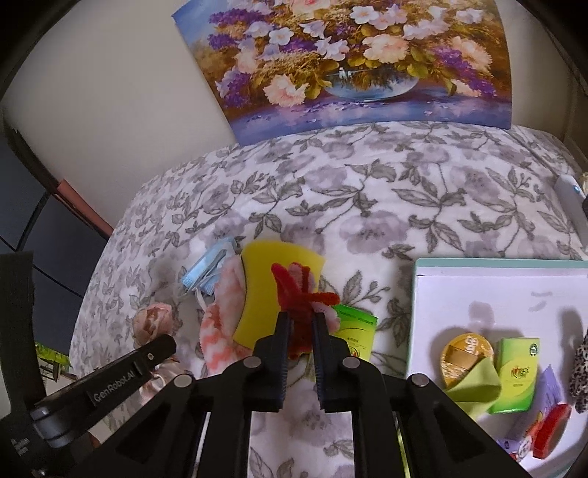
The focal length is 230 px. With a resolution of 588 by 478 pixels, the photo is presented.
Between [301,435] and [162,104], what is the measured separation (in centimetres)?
73.6

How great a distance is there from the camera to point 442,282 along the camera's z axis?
183 millimetres

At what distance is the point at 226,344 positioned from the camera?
0.582 ft

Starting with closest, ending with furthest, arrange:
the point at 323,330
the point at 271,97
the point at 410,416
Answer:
the point at 410,416 < the point at 323,330 < the point at 271,97

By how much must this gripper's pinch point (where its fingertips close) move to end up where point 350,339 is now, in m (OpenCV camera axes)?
(0.040, 0.026, 0.036)

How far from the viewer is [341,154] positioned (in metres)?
0.329

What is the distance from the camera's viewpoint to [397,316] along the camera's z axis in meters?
0.189

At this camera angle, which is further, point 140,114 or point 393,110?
point 140,114

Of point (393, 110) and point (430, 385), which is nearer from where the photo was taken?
point (430, 385)

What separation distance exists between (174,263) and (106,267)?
1.214 feet

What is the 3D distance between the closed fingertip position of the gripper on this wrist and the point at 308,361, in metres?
0.091

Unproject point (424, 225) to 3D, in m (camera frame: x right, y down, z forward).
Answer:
(0.141, -0.037, 0.221)

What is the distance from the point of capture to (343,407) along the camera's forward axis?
6.6cm

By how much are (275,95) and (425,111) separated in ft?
0.930

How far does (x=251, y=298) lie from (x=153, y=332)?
0.296 ft

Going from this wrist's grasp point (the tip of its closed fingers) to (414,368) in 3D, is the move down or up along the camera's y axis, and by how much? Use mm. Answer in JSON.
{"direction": "down", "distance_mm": 56}

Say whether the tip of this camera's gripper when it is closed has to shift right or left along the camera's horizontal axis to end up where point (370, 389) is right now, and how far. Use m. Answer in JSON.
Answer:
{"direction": "right", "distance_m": 0.022}

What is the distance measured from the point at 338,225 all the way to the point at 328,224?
0.012 meters

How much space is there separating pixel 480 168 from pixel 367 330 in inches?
10.96

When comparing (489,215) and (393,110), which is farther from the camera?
(393,110)

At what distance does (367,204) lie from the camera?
0.856 feet

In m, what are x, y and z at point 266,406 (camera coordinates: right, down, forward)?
(-0.011, 0.051, 0.066)

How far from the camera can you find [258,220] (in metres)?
0.317

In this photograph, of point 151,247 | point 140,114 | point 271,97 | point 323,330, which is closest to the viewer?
point 323,330

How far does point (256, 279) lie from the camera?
0.189m

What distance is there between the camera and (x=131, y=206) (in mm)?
617

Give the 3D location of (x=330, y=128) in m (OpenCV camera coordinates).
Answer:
(0.064, -0.252, 0.382)
